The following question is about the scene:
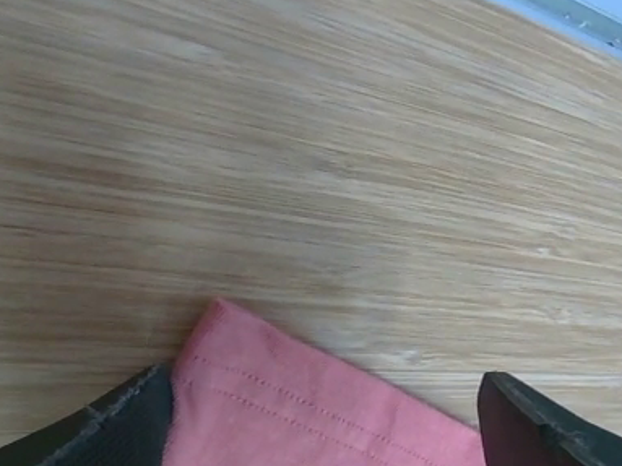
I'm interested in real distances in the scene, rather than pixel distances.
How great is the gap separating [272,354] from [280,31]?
0.259 ft

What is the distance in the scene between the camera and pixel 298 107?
160 mm

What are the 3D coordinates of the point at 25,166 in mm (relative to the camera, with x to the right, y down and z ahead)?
(-58, -13, 134)

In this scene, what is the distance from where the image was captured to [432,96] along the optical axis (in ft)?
0.58

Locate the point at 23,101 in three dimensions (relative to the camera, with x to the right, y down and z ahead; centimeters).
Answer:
(-5.7, -2.6, 13.2)

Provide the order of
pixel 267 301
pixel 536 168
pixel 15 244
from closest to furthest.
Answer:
pixel 15 244 → pixel 267 301 → pixel 536 168

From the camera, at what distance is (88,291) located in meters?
0.14

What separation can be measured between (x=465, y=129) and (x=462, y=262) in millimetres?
39

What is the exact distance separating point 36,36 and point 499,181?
128mm

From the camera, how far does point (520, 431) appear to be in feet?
0.36

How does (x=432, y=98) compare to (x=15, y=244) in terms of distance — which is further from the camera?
(x=432, y=98)

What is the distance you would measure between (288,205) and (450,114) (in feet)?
0.18

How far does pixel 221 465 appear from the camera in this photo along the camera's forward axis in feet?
0.53

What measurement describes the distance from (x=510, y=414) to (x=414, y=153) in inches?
3.28

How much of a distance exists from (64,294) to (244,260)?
0.136ft

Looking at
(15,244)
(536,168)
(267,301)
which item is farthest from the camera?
(536,168)

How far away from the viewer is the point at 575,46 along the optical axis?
0.20m

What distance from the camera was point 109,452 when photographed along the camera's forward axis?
105 millimetres

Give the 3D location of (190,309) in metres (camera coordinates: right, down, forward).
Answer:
(-0.029, 0.018, 0.154)

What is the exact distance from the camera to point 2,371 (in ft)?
0.45

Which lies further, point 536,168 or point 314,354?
point 536,168

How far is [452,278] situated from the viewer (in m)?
0.19

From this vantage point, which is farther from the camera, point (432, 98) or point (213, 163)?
point (432, 98)
